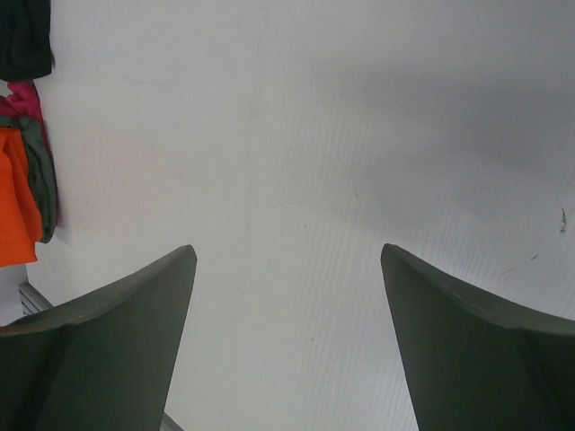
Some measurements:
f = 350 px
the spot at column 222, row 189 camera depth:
339 millimeters.
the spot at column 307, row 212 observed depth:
290 millimeters.
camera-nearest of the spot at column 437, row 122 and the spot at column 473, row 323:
The spot at column 473, row 323.
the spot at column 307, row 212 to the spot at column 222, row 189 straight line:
96 millimeters.
